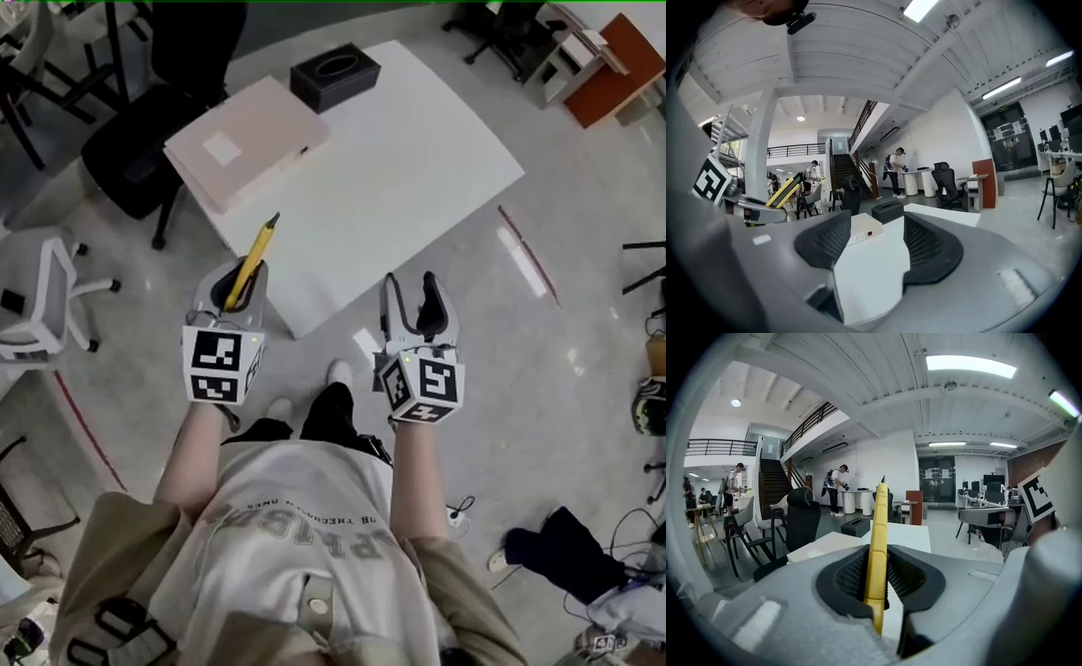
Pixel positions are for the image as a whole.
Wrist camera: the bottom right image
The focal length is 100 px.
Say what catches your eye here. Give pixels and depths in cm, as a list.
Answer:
- table [909,536]: 62.7 cm
- knife [878,522]: 9.8 cm

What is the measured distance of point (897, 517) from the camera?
98.66 inches

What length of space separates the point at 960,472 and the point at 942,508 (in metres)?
1.948

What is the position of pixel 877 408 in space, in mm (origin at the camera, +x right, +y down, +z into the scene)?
(42, -1792, 1585)

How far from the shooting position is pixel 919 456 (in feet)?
14.307

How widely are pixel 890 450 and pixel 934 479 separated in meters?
2.962

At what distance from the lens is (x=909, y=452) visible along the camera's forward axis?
2604mm

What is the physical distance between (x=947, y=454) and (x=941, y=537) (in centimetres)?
376.2

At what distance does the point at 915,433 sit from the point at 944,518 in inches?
121.41

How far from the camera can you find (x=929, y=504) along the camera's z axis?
4.577 metres

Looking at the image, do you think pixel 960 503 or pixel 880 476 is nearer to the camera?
pixel 880 476

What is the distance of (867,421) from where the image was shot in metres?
2.039

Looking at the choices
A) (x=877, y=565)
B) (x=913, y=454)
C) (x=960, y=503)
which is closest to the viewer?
(x=877, y=565)

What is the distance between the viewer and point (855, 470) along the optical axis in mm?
3322

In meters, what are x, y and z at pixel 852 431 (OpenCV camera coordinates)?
(-0.718, -1.984, 2.663)

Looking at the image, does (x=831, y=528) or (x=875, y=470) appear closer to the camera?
(x=831, y=528)

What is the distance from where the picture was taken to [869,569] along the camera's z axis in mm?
69

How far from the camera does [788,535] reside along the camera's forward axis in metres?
0.734
